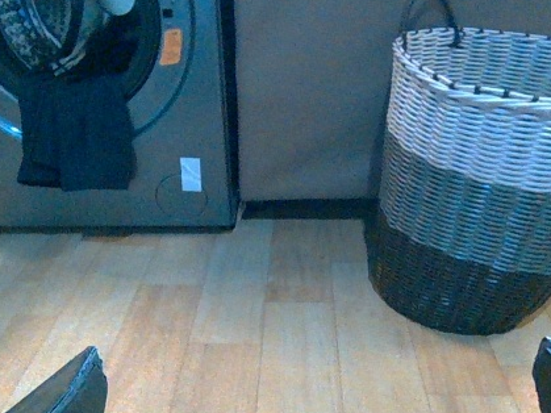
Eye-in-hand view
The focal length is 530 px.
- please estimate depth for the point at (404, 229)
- 881 millimeters.
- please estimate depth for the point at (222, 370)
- 826 millimeters.
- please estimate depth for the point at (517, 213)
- 766 millimeters.
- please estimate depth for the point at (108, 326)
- 916 millimeters.
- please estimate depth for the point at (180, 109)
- 1054 millimeters.
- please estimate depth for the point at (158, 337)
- 893 millimeters.
